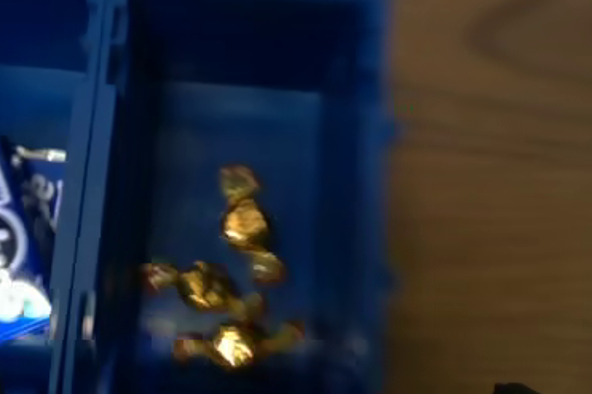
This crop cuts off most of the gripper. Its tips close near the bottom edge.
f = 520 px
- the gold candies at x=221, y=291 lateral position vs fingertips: Left: 0.016 m
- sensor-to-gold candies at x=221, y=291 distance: 0.239 m
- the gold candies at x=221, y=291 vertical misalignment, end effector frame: Down: 0.066 m
